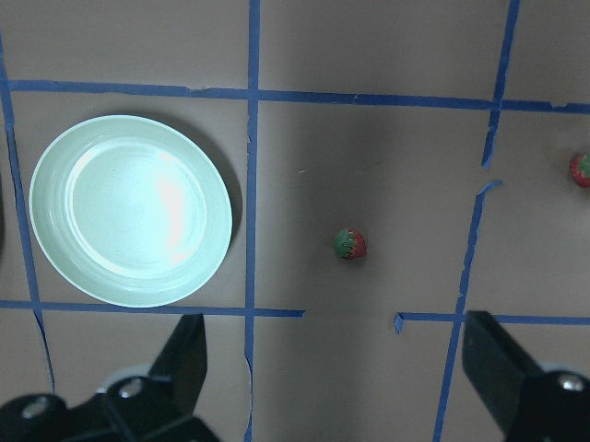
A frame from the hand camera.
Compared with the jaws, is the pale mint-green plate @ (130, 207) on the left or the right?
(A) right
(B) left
(B) left
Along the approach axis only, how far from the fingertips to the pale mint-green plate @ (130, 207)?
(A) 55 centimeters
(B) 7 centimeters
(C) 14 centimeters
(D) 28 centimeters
(D) 28 centimeters
